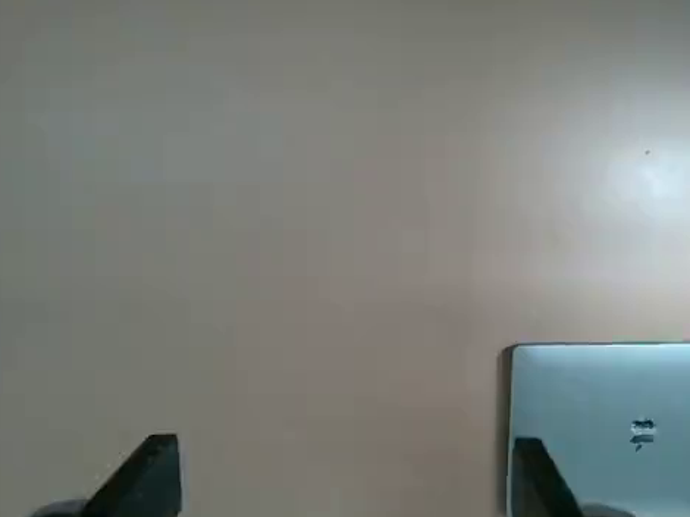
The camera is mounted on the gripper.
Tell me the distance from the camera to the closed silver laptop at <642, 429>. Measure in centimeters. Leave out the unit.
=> 61.8
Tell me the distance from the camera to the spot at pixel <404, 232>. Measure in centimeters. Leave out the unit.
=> 61.7
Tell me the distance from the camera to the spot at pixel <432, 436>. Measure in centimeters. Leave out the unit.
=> 64.5
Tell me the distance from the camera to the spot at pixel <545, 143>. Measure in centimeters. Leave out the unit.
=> 59.5
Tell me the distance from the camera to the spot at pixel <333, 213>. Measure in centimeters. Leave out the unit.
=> 61.9
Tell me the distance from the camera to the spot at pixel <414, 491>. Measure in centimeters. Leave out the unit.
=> 65.6
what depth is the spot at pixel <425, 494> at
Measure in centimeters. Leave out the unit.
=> 65.5
